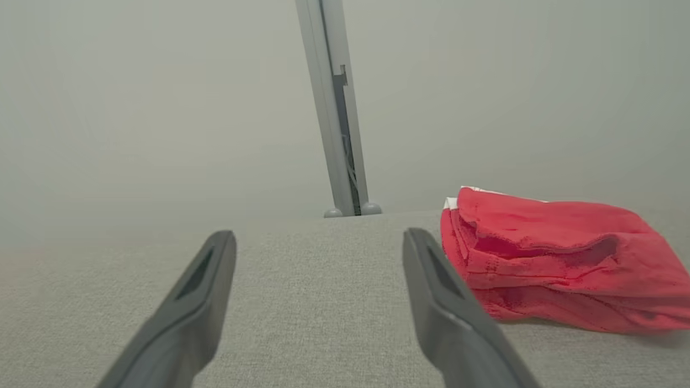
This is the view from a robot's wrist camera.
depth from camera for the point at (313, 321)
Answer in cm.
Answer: 32.7 cm
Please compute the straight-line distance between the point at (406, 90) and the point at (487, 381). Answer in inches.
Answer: 26.7 in
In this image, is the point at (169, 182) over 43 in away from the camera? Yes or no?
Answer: no
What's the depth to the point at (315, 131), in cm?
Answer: 74.8 cm
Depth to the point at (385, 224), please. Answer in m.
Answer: 0.466 m
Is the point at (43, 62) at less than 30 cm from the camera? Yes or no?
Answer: no
